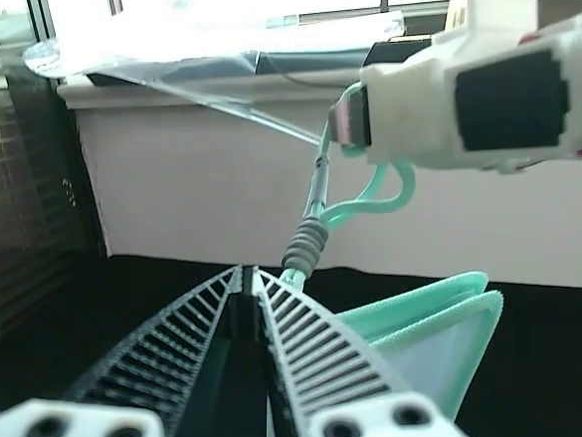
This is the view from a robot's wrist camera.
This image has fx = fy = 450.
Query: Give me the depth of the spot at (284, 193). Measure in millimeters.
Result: 653 millimeters
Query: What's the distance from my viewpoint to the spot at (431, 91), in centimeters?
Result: 15.9 centimeters
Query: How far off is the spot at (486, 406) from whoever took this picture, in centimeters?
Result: 46.3 centimeters
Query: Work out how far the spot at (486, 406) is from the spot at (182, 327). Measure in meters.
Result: 0.449 meters
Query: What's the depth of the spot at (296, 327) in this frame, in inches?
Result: 4.2 inches
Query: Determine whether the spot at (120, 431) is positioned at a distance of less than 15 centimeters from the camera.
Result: yep
